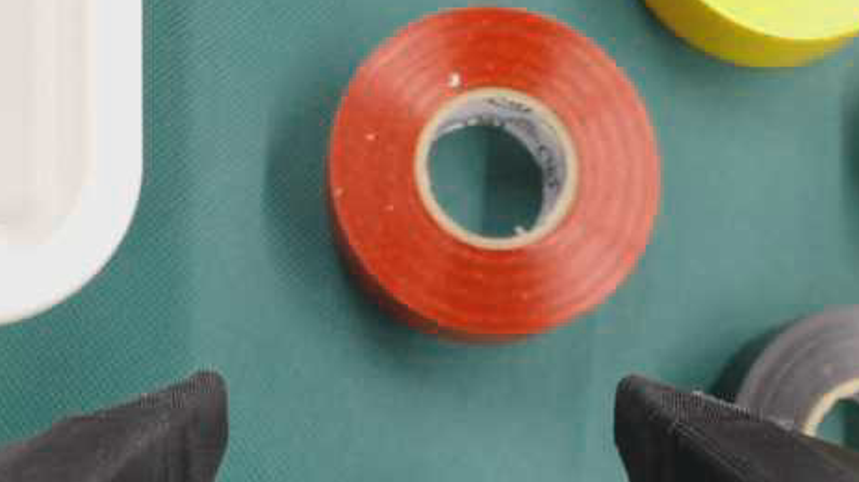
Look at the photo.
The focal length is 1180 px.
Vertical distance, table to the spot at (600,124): 19 mm
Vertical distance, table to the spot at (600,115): 19 mm
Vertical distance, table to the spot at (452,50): 19 mm
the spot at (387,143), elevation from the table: 19 mm
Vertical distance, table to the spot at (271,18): 0 mm
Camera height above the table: 263 mm
